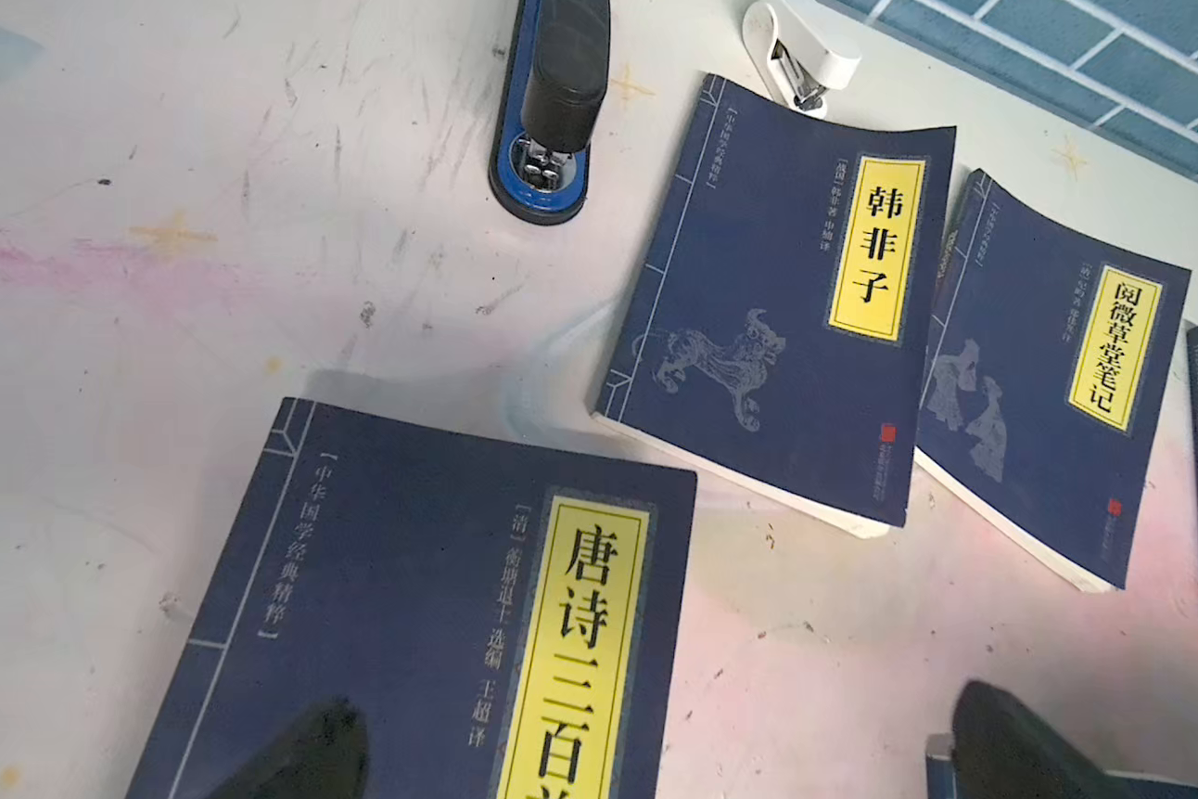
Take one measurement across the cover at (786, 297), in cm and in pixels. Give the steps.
True size ≈ 12.6 cm
Edges: (643, 265), (925, 328)
Size in pixels = sqrt((925 - 643)^2 + (328 - 265)^2) = 289 px
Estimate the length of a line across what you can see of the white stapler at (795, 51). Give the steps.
True size ≈ 6.1 cm
Edges: (755, 3), (828, 90)
Size in pixels = sqrt((828 - 755)^2 + (90 - 3)^2) = 114 px
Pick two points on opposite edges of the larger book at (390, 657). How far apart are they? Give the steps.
True size ≈ 12.7 cm
Edges: (191, 630), (666, 695)
Size in pixels = sqrt((666 - 191)^2 + (695 - 630)^2) = 479 px
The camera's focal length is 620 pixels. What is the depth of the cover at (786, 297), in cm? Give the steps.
Distance = focal length * true size / size in pixels = 620 * 12.6 / 289 = 27.0 cm
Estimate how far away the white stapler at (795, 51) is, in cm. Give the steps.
Distance = focal length * true size / size in pixels = 620 * 6.1 / 114 = 33.2 cm
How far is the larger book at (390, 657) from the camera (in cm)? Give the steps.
Distance = focal length * true size / size in pixels = 620 * 12.7 / 479 = 16.4 cm
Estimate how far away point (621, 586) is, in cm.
17.7
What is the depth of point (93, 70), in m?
0.219
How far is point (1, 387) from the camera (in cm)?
18.1
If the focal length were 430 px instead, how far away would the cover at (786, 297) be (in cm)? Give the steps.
Distance = focal length * true size / size in pixels = 430 * 12.6 / 289 = 18.7 cm
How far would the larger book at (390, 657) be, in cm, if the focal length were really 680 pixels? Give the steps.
Distance = focal length * true size / size in pixels = 680 * 12.7 / 479 = 18.0 cm
